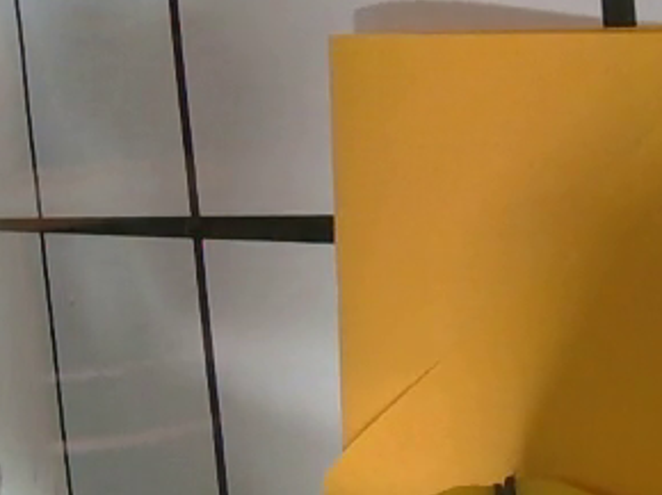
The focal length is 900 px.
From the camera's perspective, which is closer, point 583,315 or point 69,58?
point 583,315

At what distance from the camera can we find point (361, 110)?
0.110 meters

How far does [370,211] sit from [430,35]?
24mm

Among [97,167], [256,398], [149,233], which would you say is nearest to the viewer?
[256,398]

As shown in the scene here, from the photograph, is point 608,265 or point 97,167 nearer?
point 608,265

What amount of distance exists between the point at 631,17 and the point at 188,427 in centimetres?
12.8

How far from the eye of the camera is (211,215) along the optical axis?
160 millimetres

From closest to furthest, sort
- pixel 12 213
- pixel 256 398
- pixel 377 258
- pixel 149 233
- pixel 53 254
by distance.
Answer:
pixel 377 258 < pixel 256 398 < pixel 149 233 < pixel 53 254 < pixel 12 213

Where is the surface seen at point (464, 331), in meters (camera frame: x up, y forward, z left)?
(-0.009, 0.099, -0.015)

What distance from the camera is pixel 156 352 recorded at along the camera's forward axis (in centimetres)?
19.0

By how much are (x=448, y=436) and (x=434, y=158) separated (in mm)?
32

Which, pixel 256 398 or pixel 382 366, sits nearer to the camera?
pixel 382 366

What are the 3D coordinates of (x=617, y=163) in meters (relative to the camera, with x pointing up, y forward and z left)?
(0.008, 0.078, -0.026)

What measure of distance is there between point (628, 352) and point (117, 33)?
138mm

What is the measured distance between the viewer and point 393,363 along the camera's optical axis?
0.367 feet

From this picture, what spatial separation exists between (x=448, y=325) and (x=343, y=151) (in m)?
0.027

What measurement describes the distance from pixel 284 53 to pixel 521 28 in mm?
50

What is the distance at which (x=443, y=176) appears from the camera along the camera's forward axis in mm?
98

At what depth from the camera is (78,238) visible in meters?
0.224

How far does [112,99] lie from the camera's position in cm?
19.3

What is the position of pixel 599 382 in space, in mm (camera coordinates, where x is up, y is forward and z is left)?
(-13, 83, -25)

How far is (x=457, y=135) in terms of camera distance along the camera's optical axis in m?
0.095

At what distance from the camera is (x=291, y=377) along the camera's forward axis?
0.465 feet
